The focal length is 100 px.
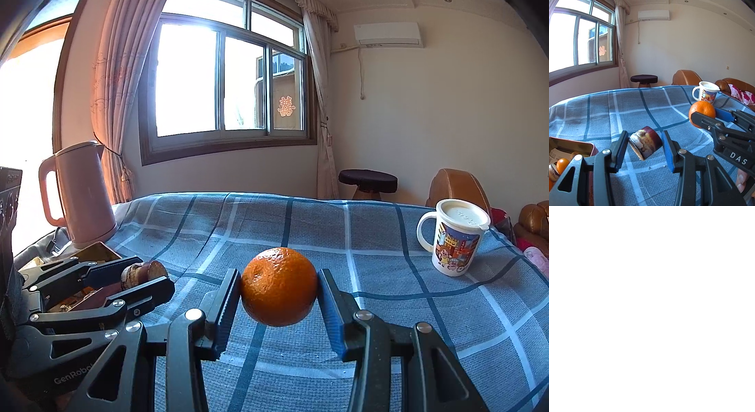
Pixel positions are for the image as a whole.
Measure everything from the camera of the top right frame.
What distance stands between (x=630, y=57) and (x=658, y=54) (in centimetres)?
71.4

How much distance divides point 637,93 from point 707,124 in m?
0.304

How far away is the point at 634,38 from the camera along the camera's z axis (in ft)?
6.862

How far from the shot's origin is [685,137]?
0.746 ft

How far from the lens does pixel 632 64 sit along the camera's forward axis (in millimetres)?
2375

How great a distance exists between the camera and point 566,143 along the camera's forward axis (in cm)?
12.8

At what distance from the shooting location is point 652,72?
2419 mm

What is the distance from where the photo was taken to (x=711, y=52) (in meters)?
1.948

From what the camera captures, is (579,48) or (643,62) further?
(643,62)

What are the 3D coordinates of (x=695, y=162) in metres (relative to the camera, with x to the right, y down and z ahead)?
(0.039, 0.050, 0.066)

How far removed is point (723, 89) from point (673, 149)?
2569mm

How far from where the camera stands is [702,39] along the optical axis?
6.091ft

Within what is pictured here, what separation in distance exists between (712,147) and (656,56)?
2.410 meters

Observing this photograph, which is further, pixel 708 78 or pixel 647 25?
pixel 708 78

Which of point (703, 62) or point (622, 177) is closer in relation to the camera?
point (622, 177)

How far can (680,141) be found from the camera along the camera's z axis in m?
0.216

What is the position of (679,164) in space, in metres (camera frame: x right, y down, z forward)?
(0.024, 0.049, 0.065)
